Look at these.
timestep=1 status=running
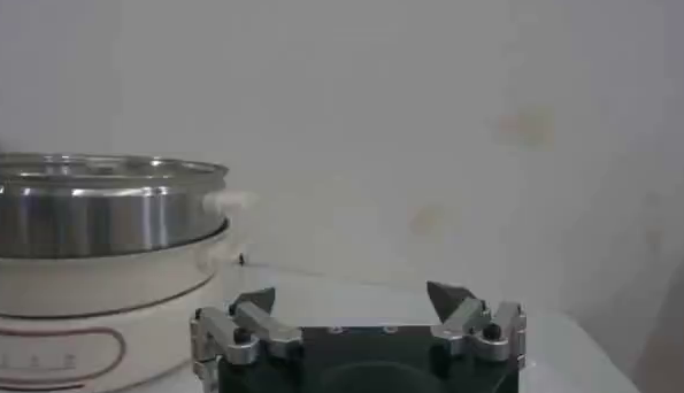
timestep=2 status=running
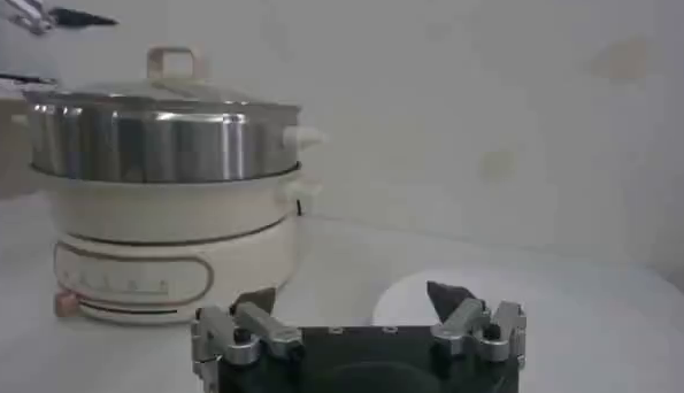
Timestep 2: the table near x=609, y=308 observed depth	0.45m
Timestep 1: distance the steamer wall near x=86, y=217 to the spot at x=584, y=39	0.73m
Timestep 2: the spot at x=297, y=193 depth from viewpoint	0.43m
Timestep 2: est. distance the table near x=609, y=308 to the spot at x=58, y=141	0.62m
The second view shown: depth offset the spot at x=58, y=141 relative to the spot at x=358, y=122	-0.38m
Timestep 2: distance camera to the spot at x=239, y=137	0.36m
